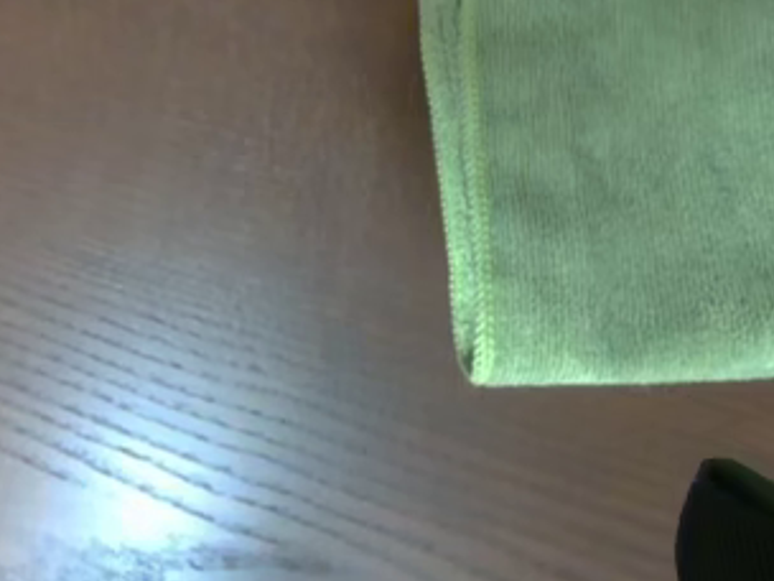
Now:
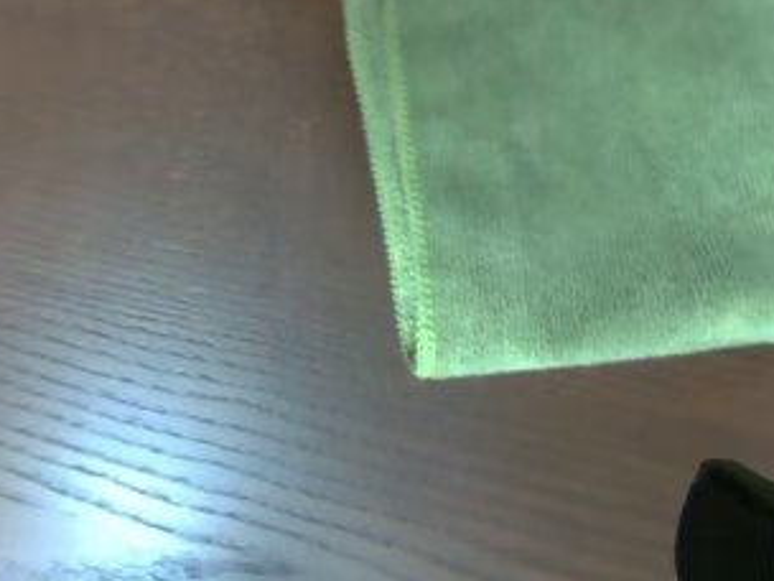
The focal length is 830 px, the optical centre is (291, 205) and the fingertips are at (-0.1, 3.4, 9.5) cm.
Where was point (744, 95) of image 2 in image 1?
out of view
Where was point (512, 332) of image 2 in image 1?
[573, 345]
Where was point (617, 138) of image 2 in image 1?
[690, 156]
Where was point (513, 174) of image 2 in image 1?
[581, 186]
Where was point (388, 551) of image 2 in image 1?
[425, 557]
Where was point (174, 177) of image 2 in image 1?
[237, 168]
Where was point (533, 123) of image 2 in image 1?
[605, 136]
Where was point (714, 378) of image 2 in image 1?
[773, 406]
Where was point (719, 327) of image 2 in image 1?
out of view
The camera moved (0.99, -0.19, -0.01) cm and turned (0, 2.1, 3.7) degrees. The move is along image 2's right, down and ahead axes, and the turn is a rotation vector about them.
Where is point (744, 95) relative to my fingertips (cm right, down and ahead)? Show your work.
Match in image 1: out of view, so can't triangulate
Estimated depth ≈ 23.5 cm
Right of the camera ≈ 13.0 cm
Down from the camera ≈ -3.1 cm
From the fingertips = (right, down, depth) - fingertips = (13.0, -3.1, 23.5) - (-0.1, 3.4, 9.5) = (13.1, -6.5, 14.0) cm
Is that point where the fingertips would close? no
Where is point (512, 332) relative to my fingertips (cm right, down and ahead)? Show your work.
Match in image 1: (573, 345)
Lens distortion: small
With the camera's turn undone = (573, 345) rotated by (0, -2.1, -3.7) degrees = (548, 326)
Shift in x = 548 - 512 = 36 px
Pixels from centre = 548 - 291 = 257 px
Depth = (focal length · move right - pixels from centre · move ahead) / shift = (830 · 0.99 - 257 · (-0.01)) / 36 = (821.7 - (-2.57)) / 36 = 824.27 / 36 = 22.9 cm
Right of the camera = (x - centre x) · depth / focal length = (512 - 291) · 22.9 / 830 = 6.1 cm
Down from the camera = (y - centre y) · depth / focal length = (332 - 205) · 22.9 / 830 = 3.5 cm
From the fingertips = (right, down, depth) - fingertips = (6.1, 3.5, 22.9) - (-0.1, 3.4, 9.5) = (6.2, 0.1, 13.4) cm
Is that point where the fingertips would close? no
